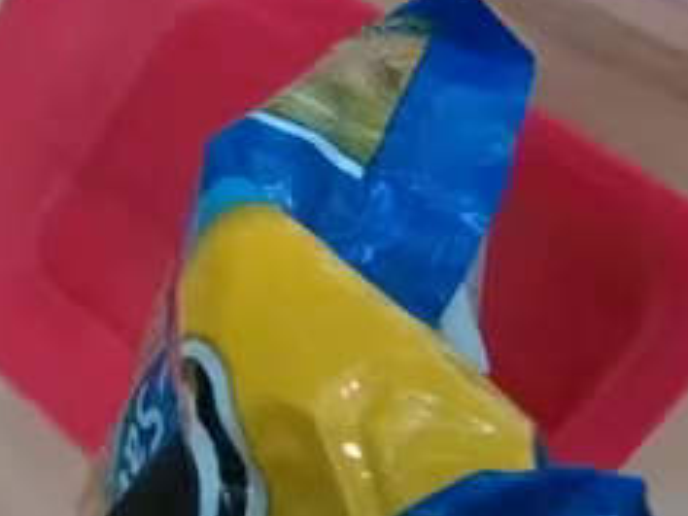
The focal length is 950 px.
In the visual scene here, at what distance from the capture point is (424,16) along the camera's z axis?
123 mm

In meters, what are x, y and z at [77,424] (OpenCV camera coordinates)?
(-0.084, 0.052, 0.289)

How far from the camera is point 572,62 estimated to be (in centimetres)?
27.2

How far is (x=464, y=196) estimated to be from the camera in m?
0.104

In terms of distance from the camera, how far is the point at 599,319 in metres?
0.264

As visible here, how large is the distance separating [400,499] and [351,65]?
2.40 inches

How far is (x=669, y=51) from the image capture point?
26.7 cm

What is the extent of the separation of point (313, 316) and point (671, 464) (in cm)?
19.9

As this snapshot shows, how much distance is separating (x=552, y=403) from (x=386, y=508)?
200mm

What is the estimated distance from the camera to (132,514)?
0.256 feet

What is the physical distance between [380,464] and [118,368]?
8.98 inches

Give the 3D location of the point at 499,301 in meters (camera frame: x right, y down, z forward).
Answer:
(0.041, 0.012, 0.269)

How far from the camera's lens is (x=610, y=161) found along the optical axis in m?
0.266

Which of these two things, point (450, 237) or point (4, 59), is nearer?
point (450, 237)

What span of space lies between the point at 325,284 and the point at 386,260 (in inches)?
0.50

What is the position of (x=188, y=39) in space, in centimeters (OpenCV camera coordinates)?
(-4.9, -6.8, 29.5)

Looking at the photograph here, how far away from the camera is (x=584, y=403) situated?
0.864 ft

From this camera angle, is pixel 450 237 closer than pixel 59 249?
Yes

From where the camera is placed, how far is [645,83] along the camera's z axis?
0.268 metres

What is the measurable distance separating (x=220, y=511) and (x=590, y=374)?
199mm
